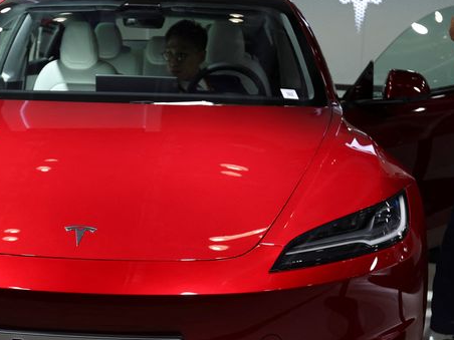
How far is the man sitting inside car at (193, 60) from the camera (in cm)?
254.5
